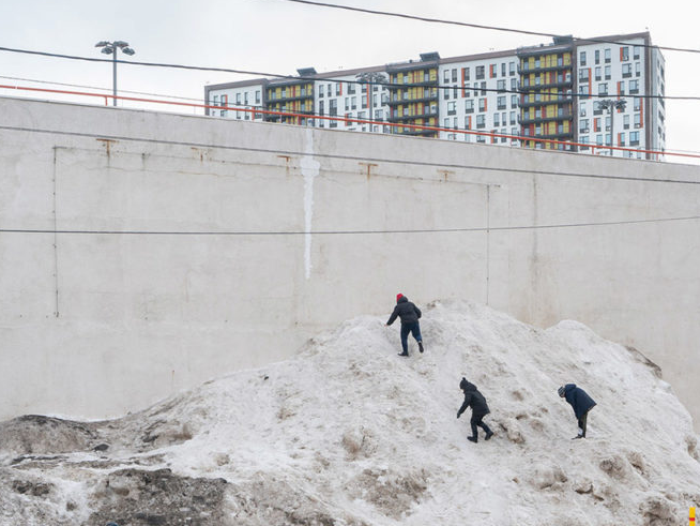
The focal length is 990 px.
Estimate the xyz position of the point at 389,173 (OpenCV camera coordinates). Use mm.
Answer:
(914, -2094, 23315)

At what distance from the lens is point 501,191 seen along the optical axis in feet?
80.0

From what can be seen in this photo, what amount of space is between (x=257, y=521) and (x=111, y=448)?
203 inches

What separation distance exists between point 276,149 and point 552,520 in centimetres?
1086

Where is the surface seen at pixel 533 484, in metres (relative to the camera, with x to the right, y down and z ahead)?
(2.93, 3.53, 15.65)

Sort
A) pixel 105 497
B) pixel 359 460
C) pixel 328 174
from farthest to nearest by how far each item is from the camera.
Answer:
1. pixel 328 174
2. pixel 359 460
3. pixel 105 497

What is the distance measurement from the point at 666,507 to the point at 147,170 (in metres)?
12.3

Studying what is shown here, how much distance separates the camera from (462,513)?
1478 centimetres

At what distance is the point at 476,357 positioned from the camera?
1871 cm

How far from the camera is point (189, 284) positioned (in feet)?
69.5

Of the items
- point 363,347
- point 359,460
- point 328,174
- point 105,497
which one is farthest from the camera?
point 328,174

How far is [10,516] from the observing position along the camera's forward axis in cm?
1225

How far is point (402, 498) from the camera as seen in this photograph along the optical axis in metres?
15.0

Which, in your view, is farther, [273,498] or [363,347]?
[363,347]

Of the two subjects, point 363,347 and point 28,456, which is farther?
point 363,347

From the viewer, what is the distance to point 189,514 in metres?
13.0

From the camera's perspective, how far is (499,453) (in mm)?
16447

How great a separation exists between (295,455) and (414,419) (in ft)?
7.66

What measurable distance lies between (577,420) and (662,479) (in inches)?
70.2

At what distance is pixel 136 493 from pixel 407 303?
7222 millimetres

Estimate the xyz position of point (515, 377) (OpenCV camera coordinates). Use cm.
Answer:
(308, 213, 1839)

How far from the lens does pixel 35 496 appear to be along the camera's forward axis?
1285cm
